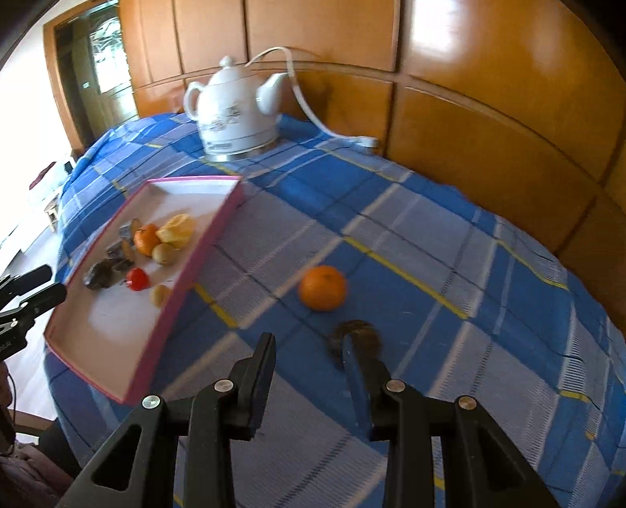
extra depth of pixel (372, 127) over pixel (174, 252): 17.5 cm
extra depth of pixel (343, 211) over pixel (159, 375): 14.4 cm
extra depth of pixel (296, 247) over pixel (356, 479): 14.9 cm
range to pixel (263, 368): 8.5 cm
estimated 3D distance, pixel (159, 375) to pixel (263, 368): 16.2 cm
